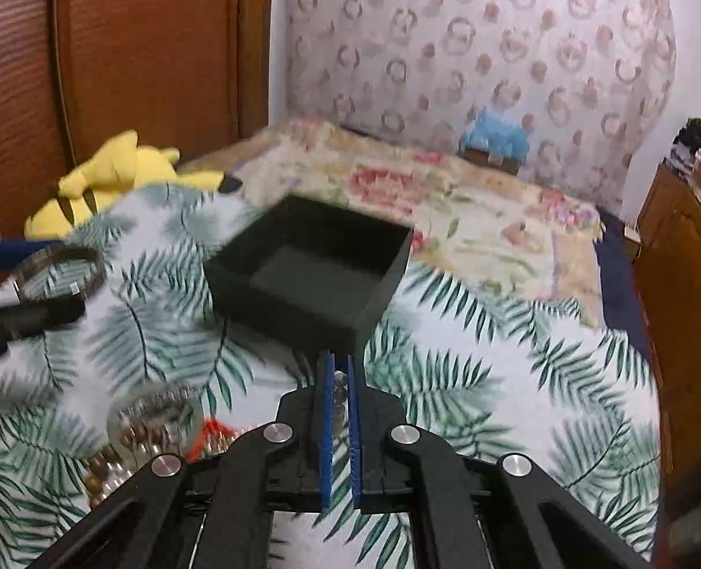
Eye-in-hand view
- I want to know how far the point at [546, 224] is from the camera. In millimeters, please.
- From the lens, the point at [546, 224] is about 1056mm away.
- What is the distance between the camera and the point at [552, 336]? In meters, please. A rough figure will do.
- The camera is separated from the point at [552, 336] by 0.30m.
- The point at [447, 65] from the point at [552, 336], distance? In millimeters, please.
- Between the point at [447, 65] and the point at [552, 336], the distance is 1892mm.
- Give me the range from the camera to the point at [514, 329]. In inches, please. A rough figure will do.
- The depth of the point at [514, 329] is 12in.
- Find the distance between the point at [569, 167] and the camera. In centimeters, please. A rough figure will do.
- Measured from the camera, the point at [569, 167] is 165cm away.
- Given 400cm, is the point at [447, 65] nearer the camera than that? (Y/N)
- Y
